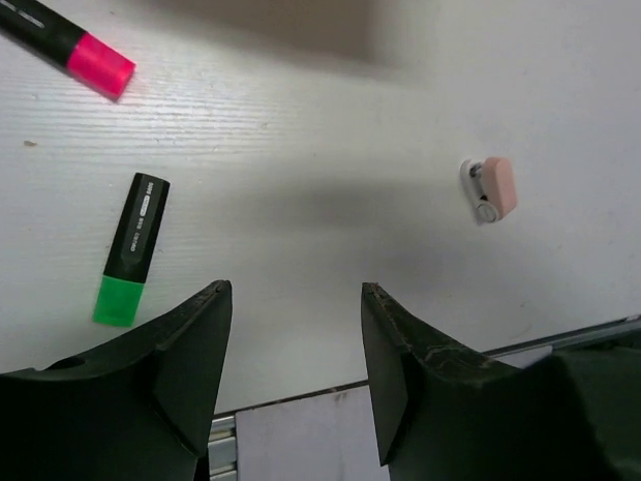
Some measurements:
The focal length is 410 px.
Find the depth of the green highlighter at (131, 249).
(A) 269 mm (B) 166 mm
(A)
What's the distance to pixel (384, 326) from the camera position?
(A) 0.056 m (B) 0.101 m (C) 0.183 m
(B)
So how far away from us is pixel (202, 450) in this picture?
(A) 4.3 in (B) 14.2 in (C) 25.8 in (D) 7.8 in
(A)
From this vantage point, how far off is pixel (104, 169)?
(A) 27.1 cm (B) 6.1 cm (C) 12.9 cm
(A)
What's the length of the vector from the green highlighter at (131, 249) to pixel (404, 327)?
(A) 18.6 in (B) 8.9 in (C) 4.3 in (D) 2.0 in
(B)
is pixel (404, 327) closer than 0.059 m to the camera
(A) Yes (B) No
(B)
